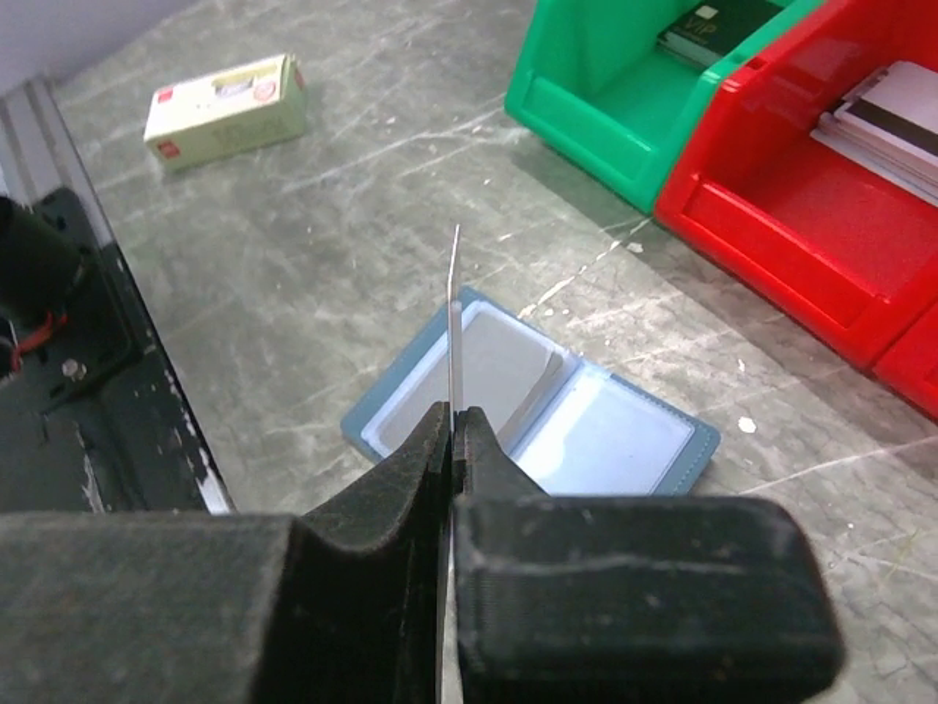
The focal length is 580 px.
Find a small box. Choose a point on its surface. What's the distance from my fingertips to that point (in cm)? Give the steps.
Where the fingertips would meet: at (468, 413), depth ≈ 14.9 cm
Small box: at (249, 106), depth ≈ 40.2 cm
Forward = object depth − fingertip depth = 40.2 − 14.9 = 25.3 cm
Right of the fingertips ≈ -15.9 cm
Down from the fingertips ≈ -18.6 cm
Total distance = √(forward² + right² + down²) = √(25.3² + (-15.9)² + (-18.6)²) = 35.2 cm
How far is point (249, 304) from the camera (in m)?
0.363
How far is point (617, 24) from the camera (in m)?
0.348
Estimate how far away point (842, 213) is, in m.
0.297
